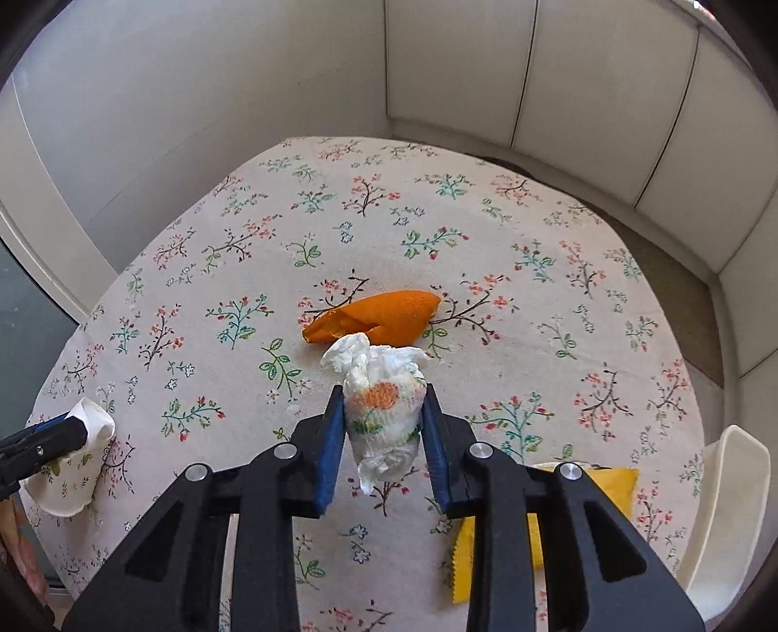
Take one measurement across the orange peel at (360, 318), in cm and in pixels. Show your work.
True span ≈ 7.1 cm
Edge pixels: (316, 318), (432, 318)
Apparent span = 432 - 316 = 116 px
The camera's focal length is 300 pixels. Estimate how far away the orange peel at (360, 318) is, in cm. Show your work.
Distance = focal length × true span / apparent span = 300 × 7.1 / 116 = 18.4 cm
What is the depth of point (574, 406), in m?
0.162
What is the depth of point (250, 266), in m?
0.226
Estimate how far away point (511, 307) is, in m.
0.197
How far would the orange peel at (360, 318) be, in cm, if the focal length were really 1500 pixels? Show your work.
Distance = focal length × true span / apparent span = 1500 × 7.1 / 116 = 91.8 cm
